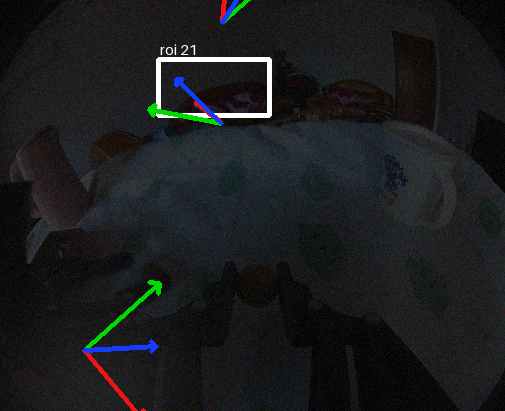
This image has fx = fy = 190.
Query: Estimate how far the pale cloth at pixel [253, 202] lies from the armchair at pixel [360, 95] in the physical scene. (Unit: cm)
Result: About 349.7 centimetres.
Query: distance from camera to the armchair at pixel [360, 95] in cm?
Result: About 243.6 centimetres.
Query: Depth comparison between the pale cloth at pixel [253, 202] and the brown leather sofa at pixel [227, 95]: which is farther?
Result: The brown leather sofa.
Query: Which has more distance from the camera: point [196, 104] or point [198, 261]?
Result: Point [196, 104].
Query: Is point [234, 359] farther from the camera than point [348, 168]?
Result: No.
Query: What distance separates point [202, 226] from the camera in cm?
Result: About 21.7 centimetres.
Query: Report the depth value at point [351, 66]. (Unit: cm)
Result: About 253.5 centimetres.
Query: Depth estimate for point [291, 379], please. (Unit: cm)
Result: About 9.2 centimetres.
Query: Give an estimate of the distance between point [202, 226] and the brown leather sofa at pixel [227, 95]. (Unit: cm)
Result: About 297.2 centimetres.
